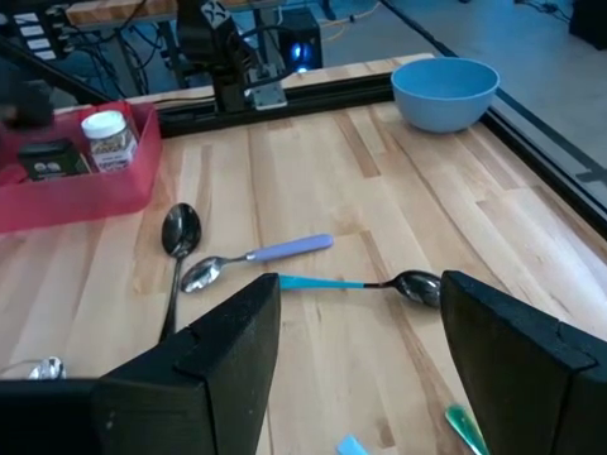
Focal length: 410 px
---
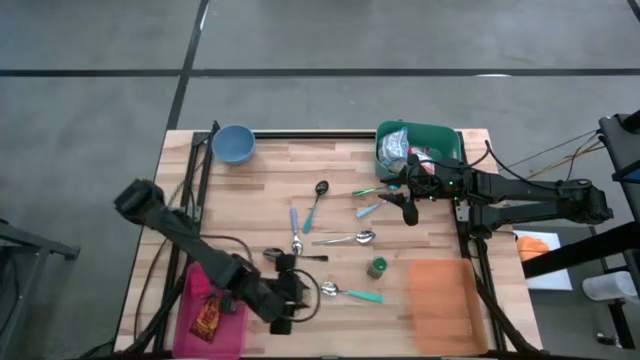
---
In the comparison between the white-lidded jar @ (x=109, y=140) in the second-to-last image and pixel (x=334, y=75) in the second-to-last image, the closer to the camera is the white-lidded jar @ (x=109, y=140) in the second-to-last image.
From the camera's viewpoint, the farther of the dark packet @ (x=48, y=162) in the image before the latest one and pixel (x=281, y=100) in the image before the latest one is pixel (x=281, y=100) in the image before the latest one.
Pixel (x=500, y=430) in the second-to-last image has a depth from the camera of 8 centimeters.
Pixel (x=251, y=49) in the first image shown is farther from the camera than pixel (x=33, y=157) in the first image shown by 13 centimeters.
